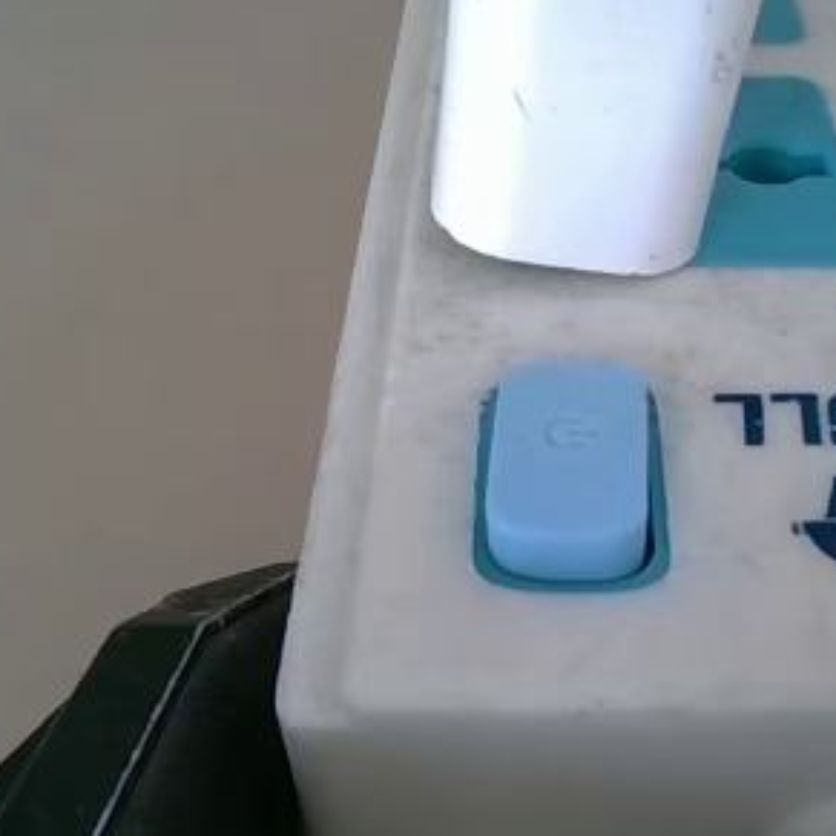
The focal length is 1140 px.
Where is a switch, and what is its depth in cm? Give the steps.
Position in the image: (567, 475)
Endpoints: (486, 472), (647, 472)
Apparent size = 647 - 486 = 161 px
Physical size: about 1.1 cm
Depth = focal length * physical size / apparent size = 1140 * 1.1 / 161 = 7.8 cm
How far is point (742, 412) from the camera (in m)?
0.086
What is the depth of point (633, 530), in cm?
7.4
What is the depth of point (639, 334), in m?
0.091
